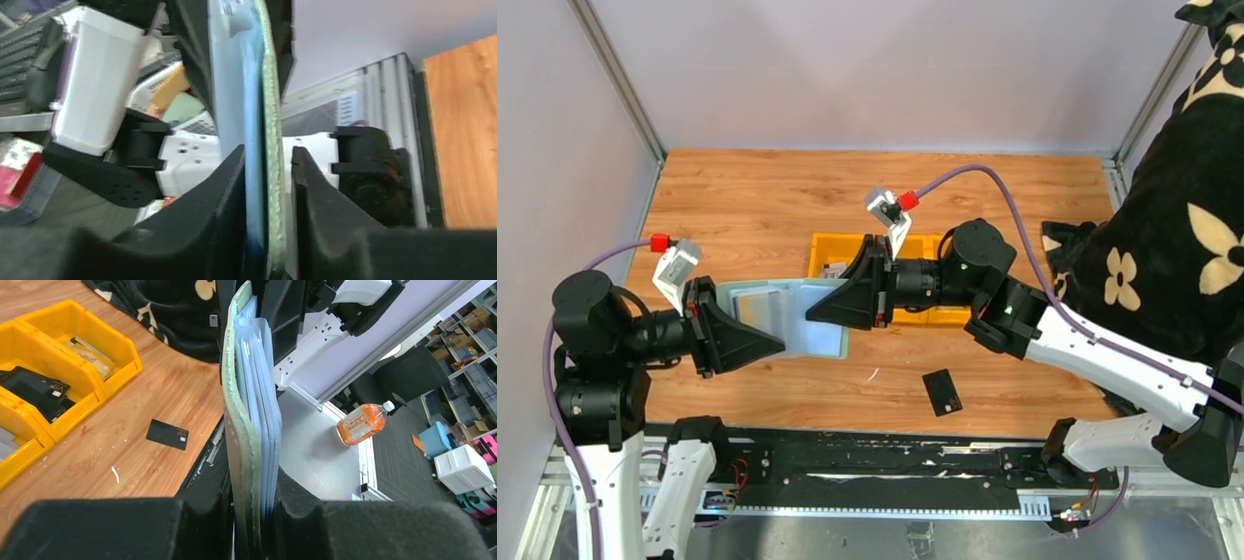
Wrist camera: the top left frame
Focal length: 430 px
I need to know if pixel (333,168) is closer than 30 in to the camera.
yes
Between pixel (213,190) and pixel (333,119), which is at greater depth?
pixel (333,119)
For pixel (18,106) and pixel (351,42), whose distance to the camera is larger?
pixel (351,42)
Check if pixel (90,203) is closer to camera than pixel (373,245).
no
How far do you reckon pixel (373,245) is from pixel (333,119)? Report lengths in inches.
27.9 in
